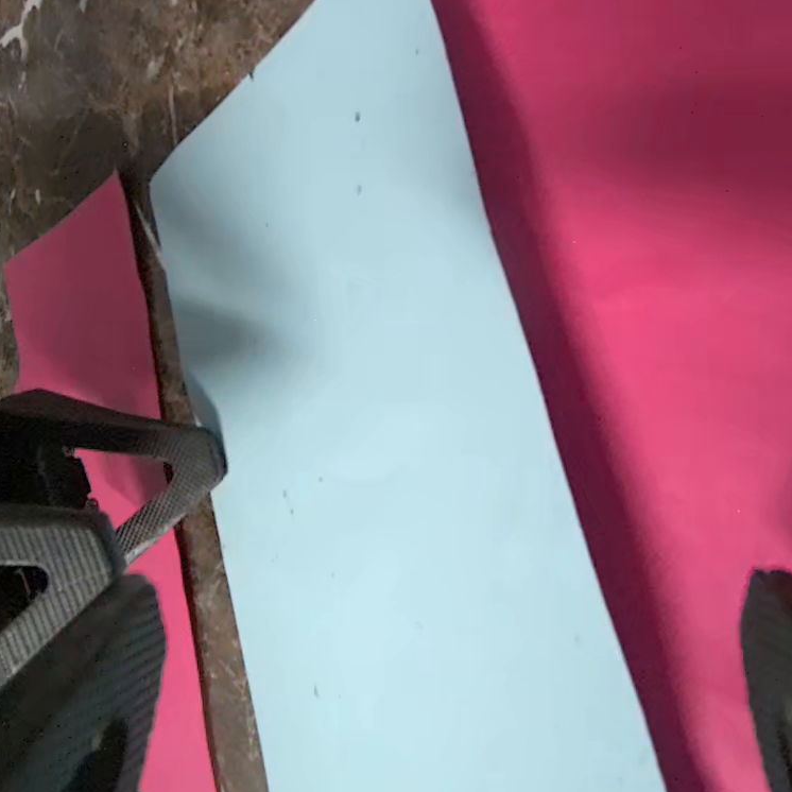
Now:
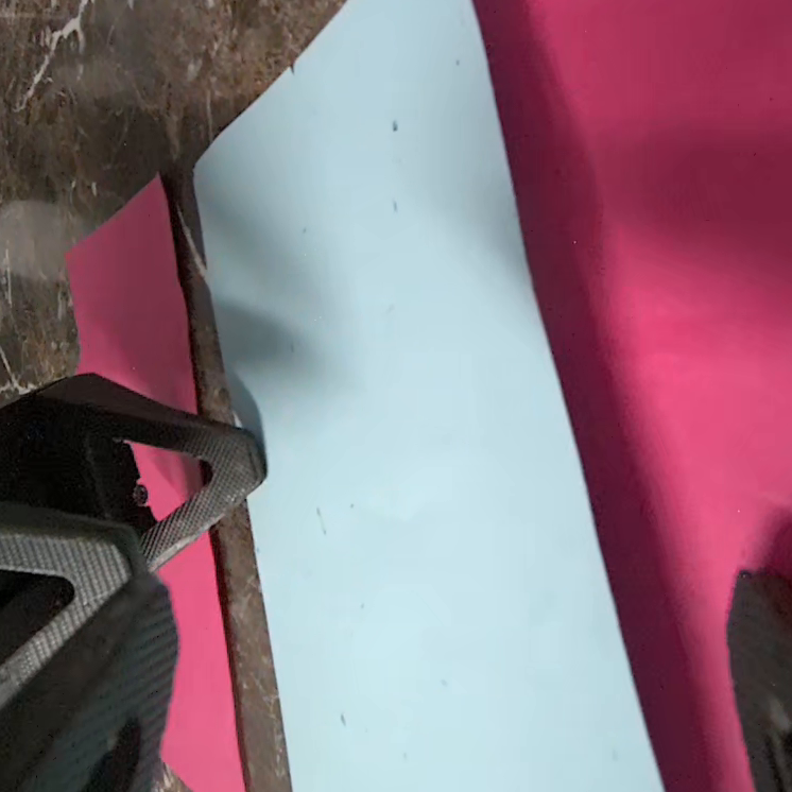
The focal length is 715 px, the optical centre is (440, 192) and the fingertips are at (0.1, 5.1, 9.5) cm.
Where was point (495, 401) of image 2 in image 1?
[463, 363]
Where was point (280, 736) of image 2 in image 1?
[251, 718]
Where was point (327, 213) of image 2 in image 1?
[289, 206]
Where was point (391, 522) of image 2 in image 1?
[362, 484]
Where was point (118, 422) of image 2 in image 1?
[73, 430]
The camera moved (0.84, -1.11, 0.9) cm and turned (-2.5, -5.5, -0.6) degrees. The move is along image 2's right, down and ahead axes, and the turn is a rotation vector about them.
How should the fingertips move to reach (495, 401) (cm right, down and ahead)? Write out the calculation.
Match in image 1: (463, 363)
Lens distortion: small
Without the rotation = (463, 363) rotated by (2.5, 5.5, 0.6) degrees = (530, 332)
Shift in y = 332 - 401 = -69 px
Pixels from centre = 332 - 192 = 140 px
Depth = (focal length * move down - pixels from centre * move ahead) / shift = (715 * (-1.11) - 140 * 0.9) / (-69) = (-793.65 - 126) / (-69) = -919.65 / (-69) = 13.3 cm
Right of the camera: about 1.0 cm
Down from the camera: about 3.6 cm
Offset = (right, down, depth) - fingertips = (1.0, 3.6, 13.3) - (0.1, 5.1, 9.5) = (0.9, -1.5, 3.8) cm
If I closed now, would that point be between the fingertips? no
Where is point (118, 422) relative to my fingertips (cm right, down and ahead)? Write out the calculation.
Match in image 1: (73, 430)
Lens distortion: small
Without the rotation = (73, 430) rotated by (2.5, 5.5, 0.6) degrees = (158, 383)
Shift in x = 158 - 118 = 40 px
Pixels from centre = 158 - 440 = -282 px
Depth = (focal length * move right - pixels from centre * move ahead) / shift = (715 * 0.84 - (-282) * 0.9) / 40 = (600.6 - (-253.8)) / 40 = 854.4 / 40 = 21.4 cm
Right of the camera: about -9.7 cm
Down from the camera: about 6.4 cm
Offset = (right, down, depth) - fingertips = (-9.7, 6.4, 21.4) - (0.1, 5.1, 9.5) = (-9.8, 1.3, 11.9) cm
If I closed now, would that point be between the fingertips? no
